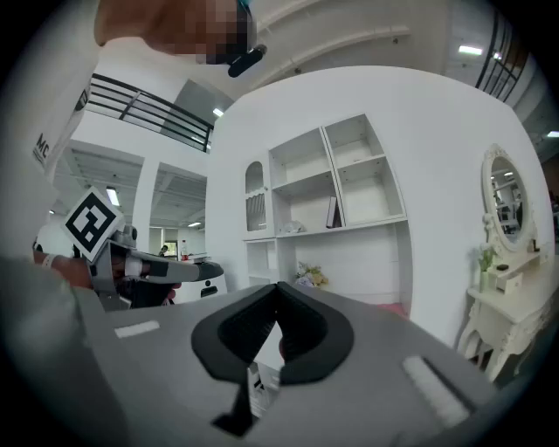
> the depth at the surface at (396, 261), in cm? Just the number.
60.7
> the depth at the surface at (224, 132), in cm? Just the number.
177.1
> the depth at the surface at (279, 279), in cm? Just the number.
75.6
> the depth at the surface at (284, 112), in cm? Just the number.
113.5
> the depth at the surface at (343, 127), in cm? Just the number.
66.1
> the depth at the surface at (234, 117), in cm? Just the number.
167.0
